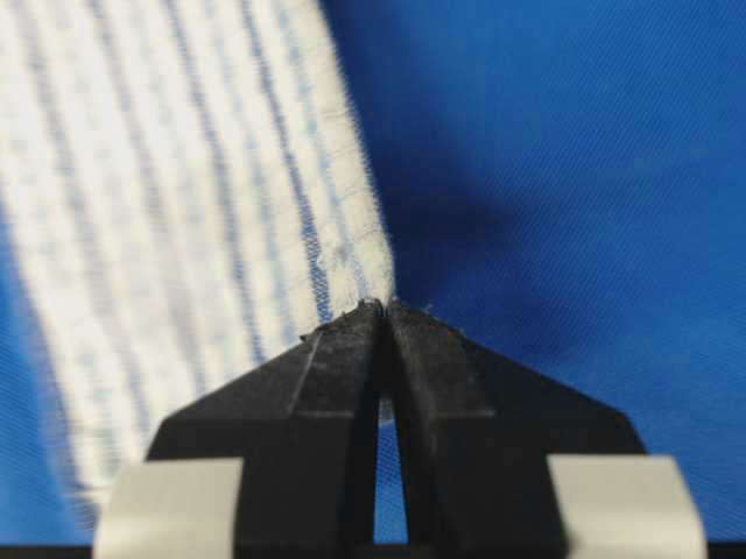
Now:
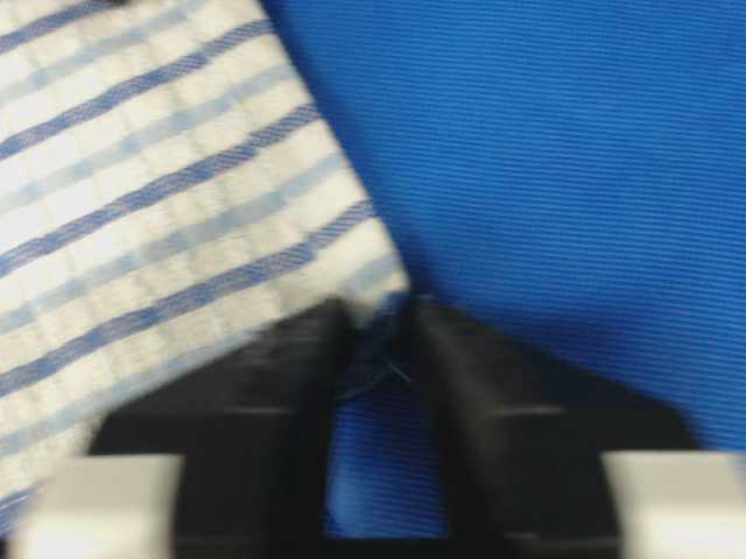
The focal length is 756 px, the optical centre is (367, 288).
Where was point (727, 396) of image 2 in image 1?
out of view
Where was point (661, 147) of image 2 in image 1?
out of view
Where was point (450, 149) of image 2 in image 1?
out of view
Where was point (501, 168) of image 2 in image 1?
out of view
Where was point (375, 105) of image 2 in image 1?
out of view
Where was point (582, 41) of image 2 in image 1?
out of view
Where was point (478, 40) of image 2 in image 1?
out of view
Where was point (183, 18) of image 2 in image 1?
out of view
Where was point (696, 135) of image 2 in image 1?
out of view
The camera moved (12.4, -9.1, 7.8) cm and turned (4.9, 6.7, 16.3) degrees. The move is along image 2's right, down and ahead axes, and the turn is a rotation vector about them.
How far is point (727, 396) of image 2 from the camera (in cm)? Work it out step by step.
Same point in image 1: out of view, so can't triangulate
Depth by eye ≈ 16.4 cm
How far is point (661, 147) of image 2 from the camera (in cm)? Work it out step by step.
Same point in image 1: out of view, so can't triangulate
Depth by eye ≈ 17.8 cm
